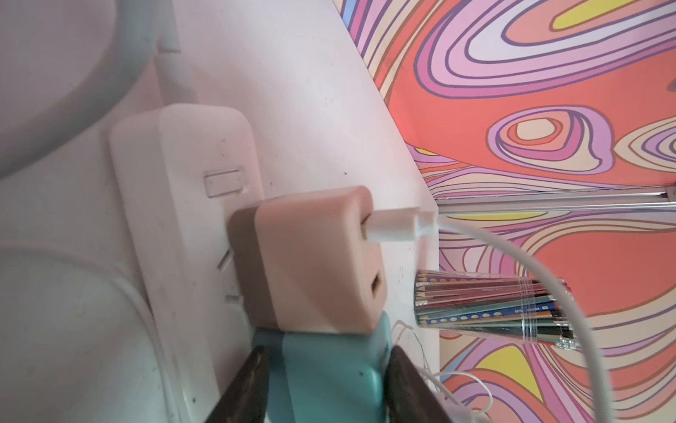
Could you estimate how much farther the spot at pixel 521,406 is from the camera than the spot at pixel 163,409? [centimetres] Number only. -> 47.8
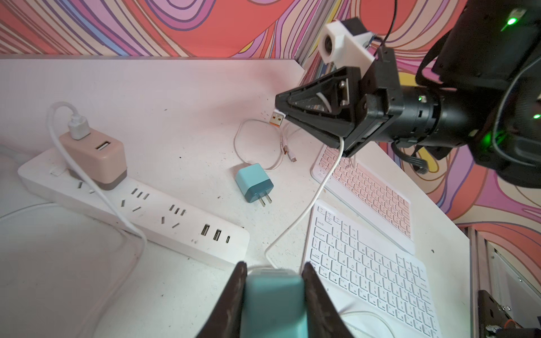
Could you estimate how much farther the spot at pixel 64,79 is from the camera than the spot at pixel 84,317? [centimetres] Number only. -> 11.0
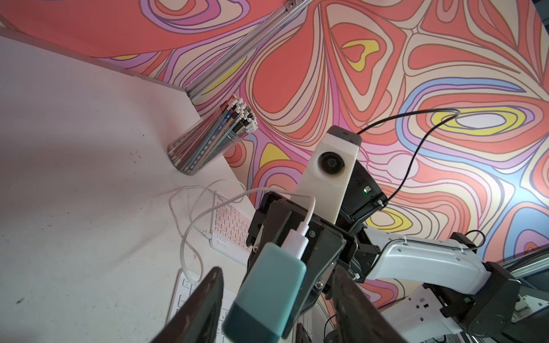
Could you estimate how much farther the spot at pixel 464,199 is from the camera than the spot at pixel 109,142? [centimetres] Number only. -> 28.5
